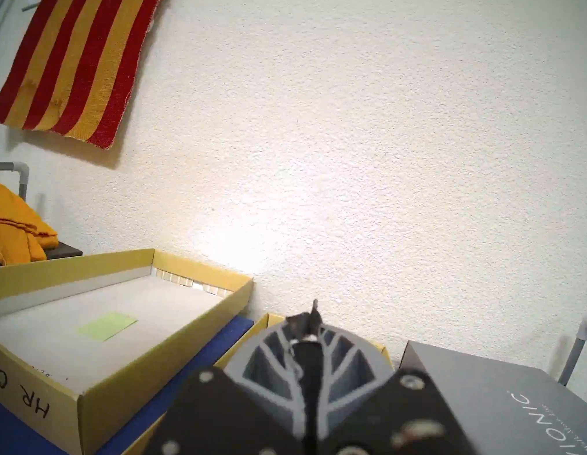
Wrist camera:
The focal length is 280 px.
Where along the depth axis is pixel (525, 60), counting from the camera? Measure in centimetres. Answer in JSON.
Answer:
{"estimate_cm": 30.2}
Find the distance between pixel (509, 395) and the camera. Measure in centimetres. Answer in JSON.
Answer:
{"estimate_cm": 20.2}
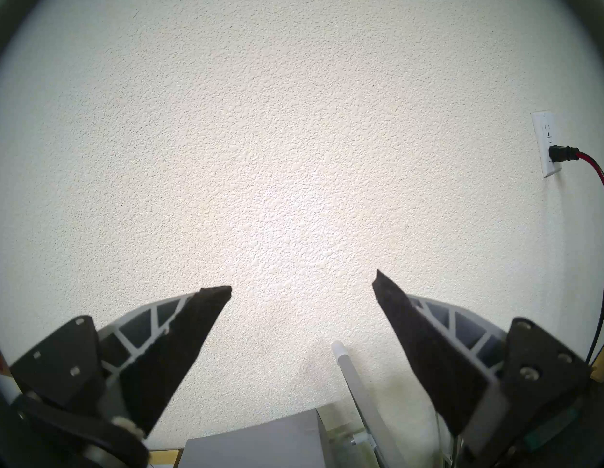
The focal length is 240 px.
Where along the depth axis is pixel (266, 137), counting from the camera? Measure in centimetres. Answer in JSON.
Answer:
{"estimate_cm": 26.8}
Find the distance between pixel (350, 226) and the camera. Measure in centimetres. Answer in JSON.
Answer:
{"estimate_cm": 29.7}
